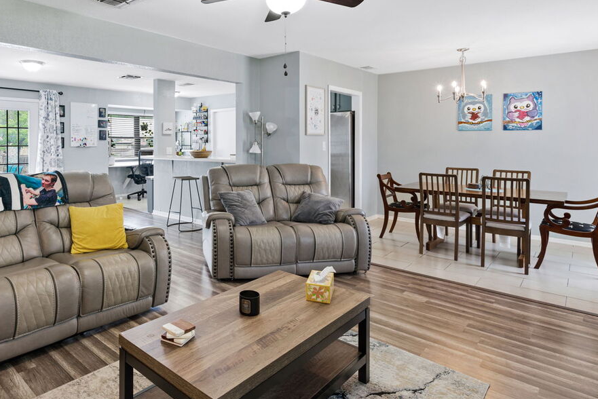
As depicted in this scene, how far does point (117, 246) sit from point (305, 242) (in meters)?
1.77

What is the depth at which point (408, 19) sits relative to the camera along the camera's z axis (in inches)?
153

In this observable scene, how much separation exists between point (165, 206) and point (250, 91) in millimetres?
2477

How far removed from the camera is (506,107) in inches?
250

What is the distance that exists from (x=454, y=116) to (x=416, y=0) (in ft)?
11.9

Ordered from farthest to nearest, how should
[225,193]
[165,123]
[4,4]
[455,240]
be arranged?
[165,123] → [455,240] → [225,193] → [4,4]

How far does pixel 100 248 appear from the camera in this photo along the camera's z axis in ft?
9.58

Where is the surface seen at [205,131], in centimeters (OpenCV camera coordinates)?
(-204, -146, 838)

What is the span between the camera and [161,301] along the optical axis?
10.2 ft

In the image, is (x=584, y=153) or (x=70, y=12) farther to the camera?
(x=584, y=153)

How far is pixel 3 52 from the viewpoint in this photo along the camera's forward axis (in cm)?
399

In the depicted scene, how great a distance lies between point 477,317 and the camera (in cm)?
358

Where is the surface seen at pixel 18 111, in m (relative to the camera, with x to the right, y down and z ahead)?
(-4.80, -1.47, 5.98)

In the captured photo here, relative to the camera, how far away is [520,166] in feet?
21.1

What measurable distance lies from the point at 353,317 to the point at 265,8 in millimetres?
2508

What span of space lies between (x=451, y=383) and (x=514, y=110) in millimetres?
4790

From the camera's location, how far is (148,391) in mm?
1998

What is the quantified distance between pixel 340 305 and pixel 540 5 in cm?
310

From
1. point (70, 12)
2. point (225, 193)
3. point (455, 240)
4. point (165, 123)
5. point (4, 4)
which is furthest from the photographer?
point (165, 123)

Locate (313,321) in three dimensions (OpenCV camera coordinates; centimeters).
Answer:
(4, 57, 216)

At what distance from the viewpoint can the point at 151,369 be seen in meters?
1.69

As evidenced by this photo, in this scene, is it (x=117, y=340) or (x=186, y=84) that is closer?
(x=117, y=340)

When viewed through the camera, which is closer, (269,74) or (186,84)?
(269,74)
